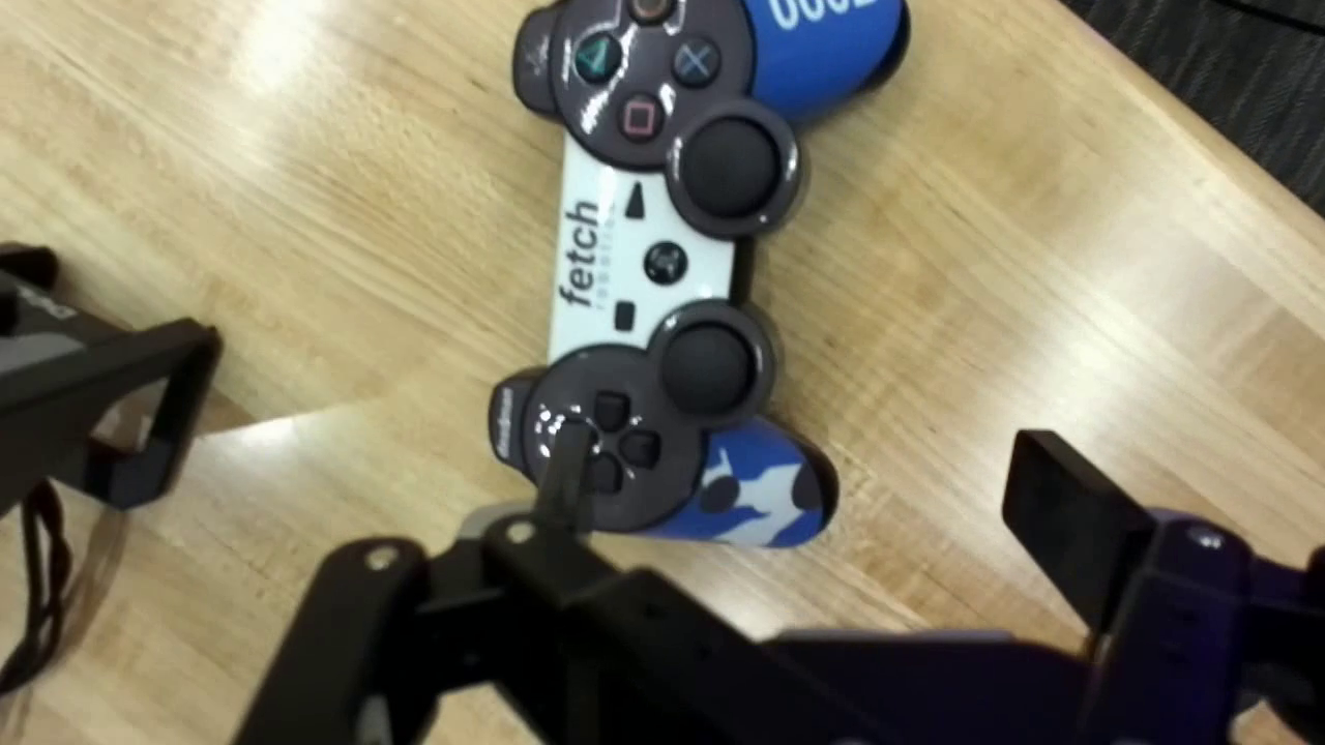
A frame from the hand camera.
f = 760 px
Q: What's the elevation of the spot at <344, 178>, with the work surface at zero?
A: ~0 centimetres
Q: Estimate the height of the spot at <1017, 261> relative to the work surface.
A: ~0 centimetres
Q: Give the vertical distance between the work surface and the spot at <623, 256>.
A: ~4 centimetres
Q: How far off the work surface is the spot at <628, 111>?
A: ~5 centimetres
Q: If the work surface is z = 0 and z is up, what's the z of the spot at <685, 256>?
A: ~4 centimetres
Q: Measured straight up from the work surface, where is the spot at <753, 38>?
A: ~5 centimetres
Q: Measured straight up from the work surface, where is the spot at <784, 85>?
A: ~4 centimetres
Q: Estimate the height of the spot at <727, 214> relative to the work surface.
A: ~5 centimetres
